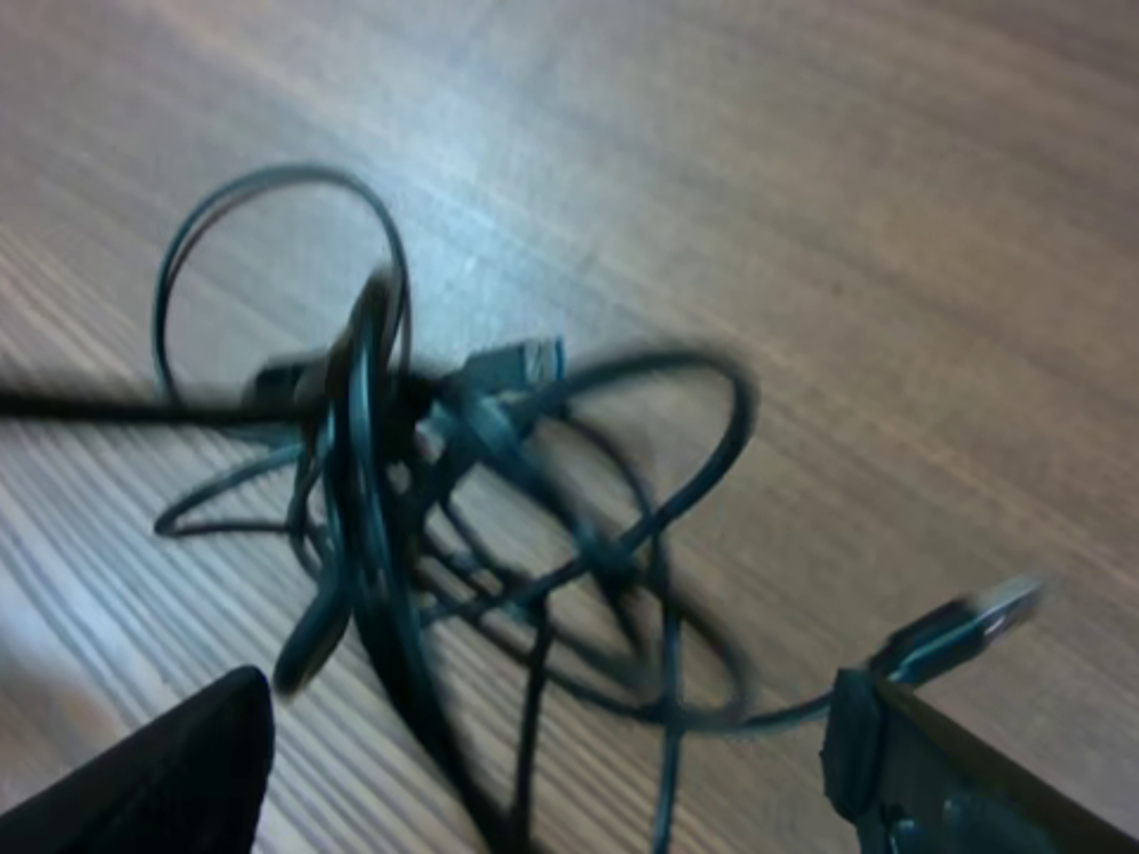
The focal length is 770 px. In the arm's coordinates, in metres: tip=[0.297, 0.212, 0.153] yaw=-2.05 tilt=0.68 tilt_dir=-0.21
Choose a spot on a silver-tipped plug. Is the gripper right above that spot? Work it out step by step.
Silver-tipped plug: at (971, 622)
Spot straight below the gripper: (671, 639)
Gap right in the picture ≈ 0.091 m
Gap up in the picture ≈ 0.007 m
Picture right, in the arm's axes = (cos(yaw), sin(yaw)) = (cos(-2.05), sin(-2.05)) = (-0.461, -0.887)
Picture up, in the arm's axes = (-sin(yaw), cos(yaw)) = (0.887, -0.461)
Move = gap right × picture right + gap up × picture up = 0.091 × (-0.461, -0.887) + 0.007 × (0.887, -0.461) = (-0.036, -0.084) m
New position = tip + move = (0.297, 0.212) + (-0.036, -0.084) = (0.261, 0.128) m
Distance to move = √((-0.036)² + (-0.084)²) = 0.091 m
Lined up (within 0.02 m)? 0.091 ≥ 0.02, so no
